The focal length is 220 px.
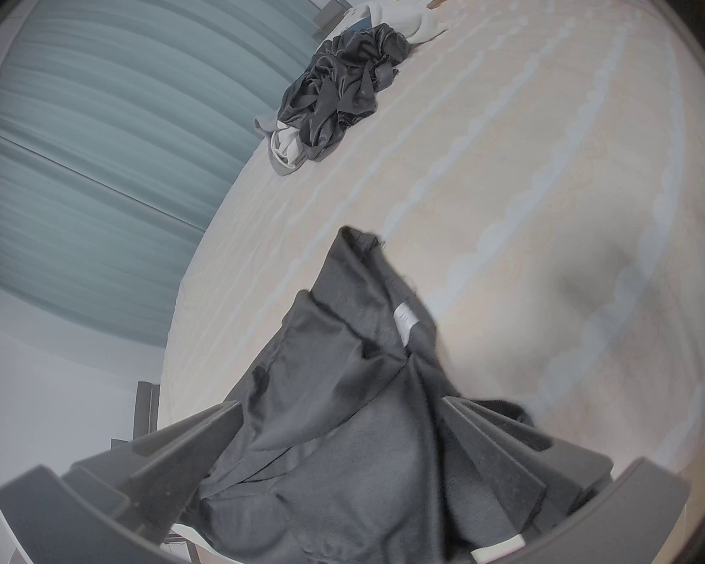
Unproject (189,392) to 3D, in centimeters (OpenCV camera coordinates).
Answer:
(-39.1, 26.3, 39.7)

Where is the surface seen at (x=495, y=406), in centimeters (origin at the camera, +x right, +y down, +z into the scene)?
(7.1, 5.9, 8.6)

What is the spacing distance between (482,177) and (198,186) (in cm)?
167.2

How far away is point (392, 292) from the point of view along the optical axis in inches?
5.83

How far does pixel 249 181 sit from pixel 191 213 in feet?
3.27

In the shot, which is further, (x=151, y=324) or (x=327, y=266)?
(x=151, y=324)

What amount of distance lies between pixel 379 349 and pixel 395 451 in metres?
0.06

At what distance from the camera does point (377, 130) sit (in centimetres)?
24.5

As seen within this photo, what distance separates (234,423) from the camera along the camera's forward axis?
0.07 m

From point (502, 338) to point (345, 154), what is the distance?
10.99 inches

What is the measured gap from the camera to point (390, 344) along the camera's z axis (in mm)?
130

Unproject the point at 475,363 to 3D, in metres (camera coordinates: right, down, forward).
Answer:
(0.066, 0.042, 0.102)

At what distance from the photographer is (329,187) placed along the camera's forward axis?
0.873 ft

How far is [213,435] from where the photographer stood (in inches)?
2.35

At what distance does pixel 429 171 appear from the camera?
0.17 m

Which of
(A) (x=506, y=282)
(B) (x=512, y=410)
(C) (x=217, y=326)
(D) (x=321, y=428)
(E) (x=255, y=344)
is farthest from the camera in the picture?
(C) (x=217, y=326)

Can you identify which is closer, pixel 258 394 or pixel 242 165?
pixel 258 394

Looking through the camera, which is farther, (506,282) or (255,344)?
(255,344)

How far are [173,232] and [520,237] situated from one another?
6.237ft

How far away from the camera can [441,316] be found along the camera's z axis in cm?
12.4

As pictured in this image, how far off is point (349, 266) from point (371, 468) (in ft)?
0.46

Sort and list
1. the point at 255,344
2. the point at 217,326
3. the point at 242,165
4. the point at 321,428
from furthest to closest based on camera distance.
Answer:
1. the point at 242,165
2. the point at 217,326
3. the point at 255,344
4. the point at 321,428

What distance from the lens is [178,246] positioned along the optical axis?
54.56 inches
